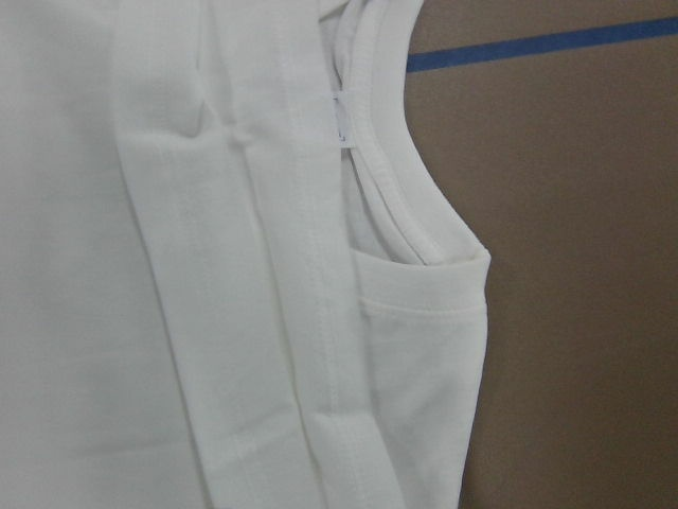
Where along the depth axis is the surface at <382, 268>, counting from the camera?
Answer: 0.225 m.
How far is the surface at <605, 206> from where the picture was taken?
Answer: 0.237 m.
Please tell me the depth of the surface at <333, 187> as seen from the camera.
Answer: 0.232 m.
I'd like to know the distance between the surface at <248, 192> and the surface at <515, 333>.
Answer: 0.140 m.
